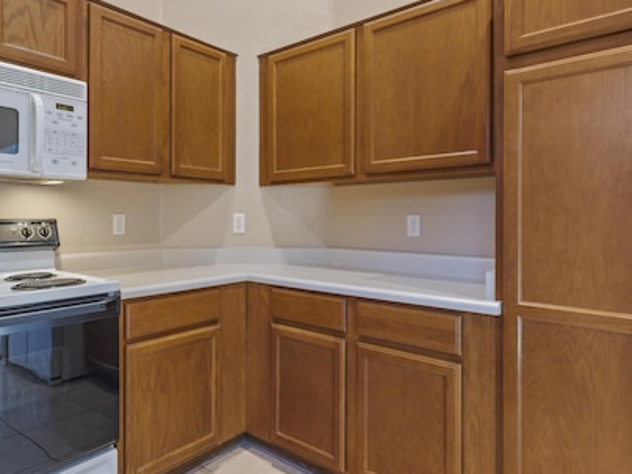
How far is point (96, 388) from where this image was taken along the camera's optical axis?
1.60m

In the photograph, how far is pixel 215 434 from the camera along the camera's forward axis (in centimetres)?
213

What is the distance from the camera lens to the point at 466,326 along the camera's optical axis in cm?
165

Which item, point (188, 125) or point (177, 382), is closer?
point (177, 382)

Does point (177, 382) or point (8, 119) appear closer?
point (8, 119)

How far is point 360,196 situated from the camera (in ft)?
8.53

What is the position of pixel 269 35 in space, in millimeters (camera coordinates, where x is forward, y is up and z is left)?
(2739, 1295, 305)

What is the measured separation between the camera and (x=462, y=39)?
1.86 metres

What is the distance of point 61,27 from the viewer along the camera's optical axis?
1.76 m

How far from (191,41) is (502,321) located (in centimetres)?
204

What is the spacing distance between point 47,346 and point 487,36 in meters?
2.04

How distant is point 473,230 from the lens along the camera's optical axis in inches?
87.1

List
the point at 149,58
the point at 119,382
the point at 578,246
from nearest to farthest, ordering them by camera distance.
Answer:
the point at 578,246 < the point at 119,382 < the point at 149,58

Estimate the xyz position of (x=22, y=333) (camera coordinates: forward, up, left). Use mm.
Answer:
(1390, -328, 994)

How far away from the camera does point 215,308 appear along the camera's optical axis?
211 centimetres

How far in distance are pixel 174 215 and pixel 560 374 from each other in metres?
2.13

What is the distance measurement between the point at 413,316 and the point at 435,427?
42 cm

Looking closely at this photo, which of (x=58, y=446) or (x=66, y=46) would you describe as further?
(x=66, y=46)

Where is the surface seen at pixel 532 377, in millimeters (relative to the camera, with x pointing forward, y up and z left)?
(1534, -461, -703)

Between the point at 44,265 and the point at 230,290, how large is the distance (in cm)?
91

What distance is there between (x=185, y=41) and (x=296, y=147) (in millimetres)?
835

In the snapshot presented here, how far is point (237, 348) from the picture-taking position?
222 cm

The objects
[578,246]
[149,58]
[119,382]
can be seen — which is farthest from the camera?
[149,58]
